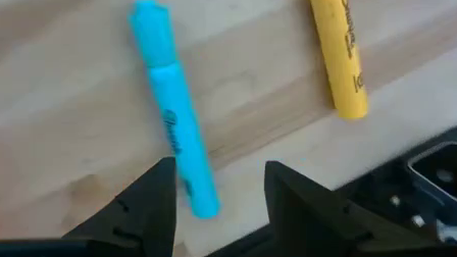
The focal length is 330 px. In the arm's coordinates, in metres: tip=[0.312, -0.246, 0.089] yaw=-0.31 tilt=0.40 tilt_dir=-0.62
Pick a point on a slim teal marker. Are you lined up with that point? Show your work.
Slim teal marker: at (170, 134)
Where the gripper would land: (172, 108)
Offset right in the image ~ 0.000 m
Offset up in the image ~ -0.015 m
Image right, in the arm's axes = (cos(yaw), sin(yaw)) = (cos(-0.31), sin(-0.31)) = (0.952, -0.305)
Image up, in the arm's axes = (-sin(yaw), cos(yaw)) = (0.305, 0.952)
Move = offset right * image right + offset up * image up = 0.000 * (0.952, -0.305) + (-0.015) * (0.305, 0.952) = (-0.005, -0.014) m
New position = tip + move = (0.312, -0.246) + (-0.005, -0.014) = (0.307, -0.260) m
Distance to move = sqrt((-0.005)**2 + (-0.014)**2) = 0.015 m
Lined up (within 0.02 m)? 0.015 < 0.02, so yes
